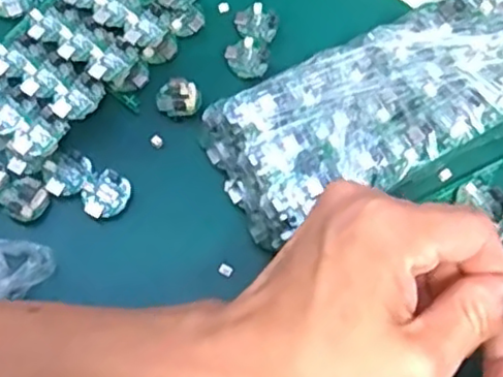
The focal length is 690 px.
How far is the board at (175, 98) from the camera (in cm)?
37.9
